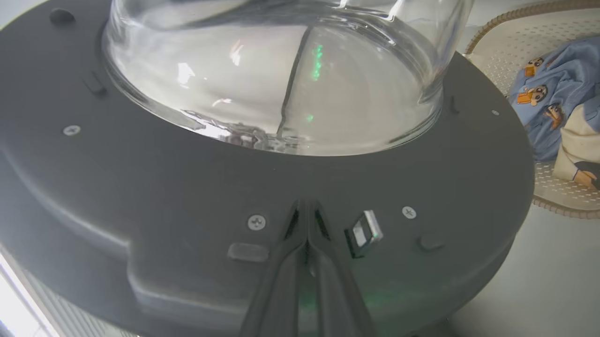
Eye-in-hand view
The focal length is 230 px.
Input: Could you tell me how far apart the surface at (534, 216) and the surface at (419, 266) really are?
Output: Approximately 479 mm.
Input: What's the z-distance of the surface at (526, 50) from the camera?
Output: Approximately 356 mm.
Input: Along the camera's optical axis, how much farther is the surface at (534, 216) than the surface at (148, 159)?
Output: Approximately 296 mm.
Input: From this vantage point, how far off is the surface at (419, 266)?
Output: Approximately 102 mm.
